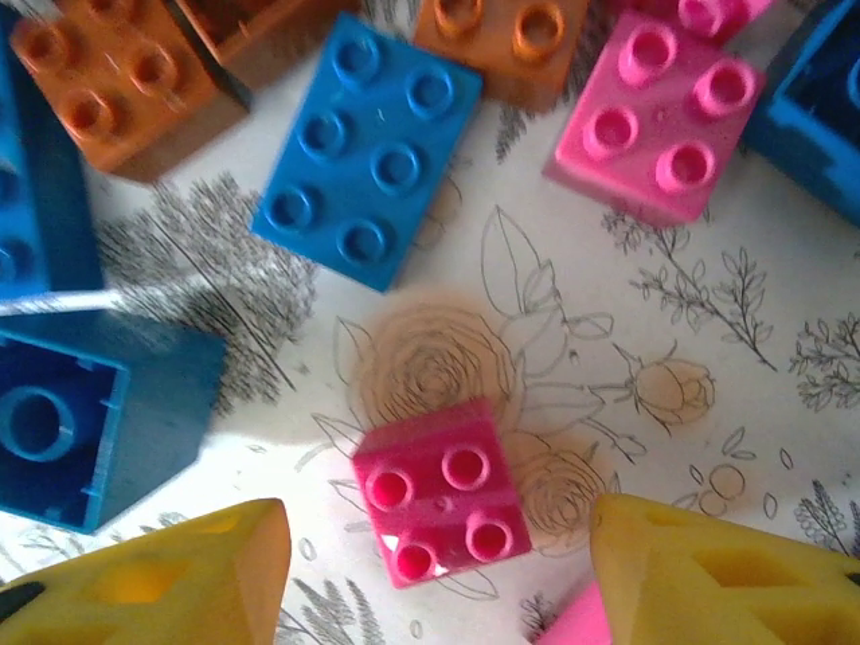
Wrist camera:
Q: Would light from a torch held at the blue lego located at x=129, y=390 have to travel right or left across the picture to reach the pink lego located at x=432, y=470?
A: Right
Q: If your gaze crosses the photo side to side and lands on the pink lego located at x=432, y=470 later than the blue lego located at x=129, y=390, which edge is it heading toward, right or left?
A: Right
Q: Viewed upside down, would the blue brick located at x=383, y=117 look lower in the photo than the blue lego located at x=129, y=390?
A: Yes
